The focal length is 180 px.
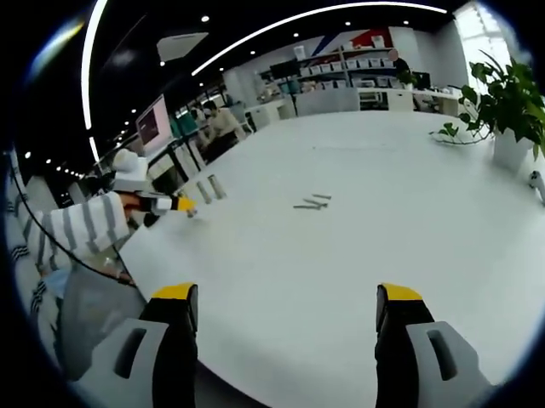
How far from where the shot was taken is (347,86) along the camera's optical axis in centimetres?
391.1

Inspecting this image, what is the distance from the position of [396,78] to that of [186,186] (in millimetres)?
5298

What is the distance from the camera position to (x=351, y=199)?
306 millimetres

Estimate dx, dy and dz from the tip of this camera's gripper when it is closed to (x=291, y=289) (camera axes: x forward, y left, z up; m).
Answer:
(0.081, -0.008, -0.040)

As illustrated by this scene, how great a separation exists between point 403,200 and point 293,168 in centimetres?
28.8

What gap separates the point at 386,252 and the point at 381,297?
0.141 m

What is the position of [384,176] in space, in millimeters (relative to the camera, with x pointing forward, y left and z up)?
(330, -215, 65)

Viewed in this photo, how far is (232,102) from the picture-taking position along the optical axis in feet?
16.582

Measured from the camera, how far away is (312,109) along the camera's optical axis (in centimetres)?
105.1

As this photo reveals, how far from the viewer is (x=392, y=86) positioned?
128.56 inches

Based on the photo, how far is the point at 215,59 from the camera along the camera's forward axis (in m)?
3.971

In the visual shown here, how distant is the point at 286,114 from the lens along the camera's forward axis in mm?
3734

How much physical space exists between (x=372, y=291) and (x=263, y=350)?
0.455 ft

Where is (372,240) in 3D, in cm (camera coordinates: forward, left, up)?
(22.4, -12.6, -4.7)

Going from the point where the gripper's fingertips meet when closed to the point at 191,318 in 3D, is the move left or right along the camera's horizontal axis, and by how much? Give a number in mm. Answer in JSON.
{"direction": "left", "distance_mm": 55}

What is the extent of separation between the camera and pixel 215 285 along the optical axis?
0.239 m

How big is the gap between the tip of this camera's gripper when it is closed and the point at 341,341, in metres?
0.094

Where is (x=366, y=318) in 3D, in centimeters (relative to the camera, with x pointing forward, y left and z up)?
(14.8, -8.9, -11.7)

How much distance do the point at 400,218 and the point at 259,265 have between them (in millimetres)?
227

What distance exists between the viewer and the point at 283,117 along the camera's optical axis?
12.242 feet

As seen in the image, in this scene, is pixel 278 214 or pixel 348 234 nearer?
pixel 348 234

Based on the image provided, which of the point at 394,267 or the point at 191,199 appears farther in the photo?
the point at 191,199

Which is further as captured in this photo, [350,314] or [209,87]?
[209,87]

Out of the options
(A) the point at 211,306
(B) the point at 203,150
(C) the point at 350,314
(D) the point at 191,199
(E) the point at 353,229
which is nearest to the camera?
(C) the point at 350,314

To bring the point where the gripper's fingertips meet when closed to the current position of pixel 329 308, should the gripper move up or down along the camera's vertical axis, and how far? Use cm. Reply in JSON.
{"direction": "down", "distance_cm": 5.1}

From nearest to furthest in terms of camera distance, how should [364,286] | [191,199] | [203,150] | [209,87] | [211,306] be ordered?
[364,286]
[211,306]
[191,199]
[203,150]
[209,87]

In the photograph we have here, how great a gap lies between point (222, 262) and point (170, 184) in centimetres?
233.5
